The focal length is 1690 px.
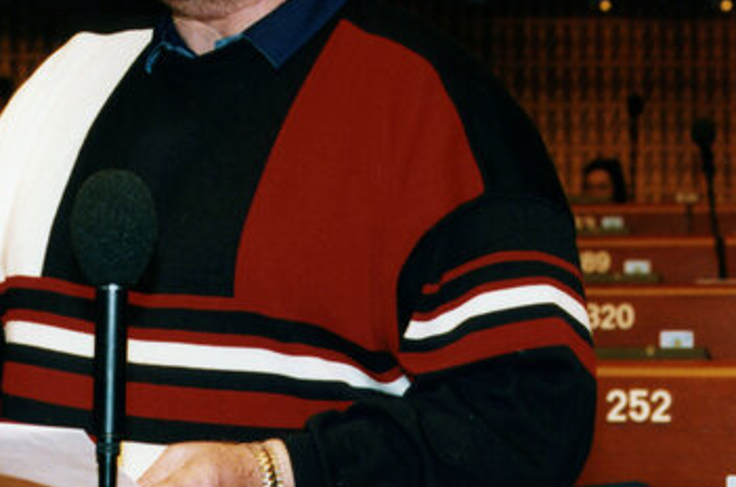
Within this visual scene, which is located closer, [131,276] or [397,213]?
[131,276]

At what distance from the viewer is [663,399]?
154 inches

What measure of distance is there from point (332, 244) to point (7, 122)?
0.46m

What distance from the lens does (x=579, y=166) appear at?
1431cm

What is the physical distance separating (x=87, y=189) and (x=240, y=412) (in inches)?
14.3

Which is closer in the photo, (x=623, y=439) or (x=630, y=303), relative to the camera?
(x=623, y=439)

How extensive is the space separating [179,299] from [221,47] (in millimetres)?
301

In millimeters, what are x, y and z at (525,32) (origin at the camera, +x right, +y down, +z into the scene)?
(1303, -1753, 14092)

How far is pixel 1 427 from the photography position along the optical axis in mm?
1215

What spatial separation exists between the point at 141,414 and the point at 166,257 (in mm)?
147

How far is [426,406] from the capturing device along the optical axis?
145 centimetres

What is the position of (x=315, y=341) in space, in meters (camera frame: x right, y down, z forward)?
(-0.05, 0.09, 1.52)

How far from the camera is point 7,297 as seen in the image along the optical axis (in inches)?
65.8

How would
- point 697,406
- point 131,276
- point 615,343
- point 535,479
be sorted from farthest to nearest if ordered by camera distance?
point 615,343 > point 697,406 > point 535,479 > point 131,276

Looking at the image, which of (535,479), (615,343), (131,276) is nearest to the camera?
(131,276)

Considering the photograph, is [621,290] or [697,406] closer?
[697,406]

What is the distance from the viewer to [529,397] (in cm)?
145

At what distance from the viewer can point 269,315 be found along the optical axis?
1.51m

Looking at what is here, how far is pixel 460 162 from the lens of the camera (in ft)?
5.00

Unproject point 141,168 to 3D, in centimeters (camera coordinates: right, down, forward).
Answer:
(-22, -7, 163)

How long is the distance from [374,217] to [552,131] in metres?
12.7

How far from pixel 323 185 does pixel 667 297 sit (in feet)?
12.8

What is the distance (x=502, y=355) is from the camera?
145cm
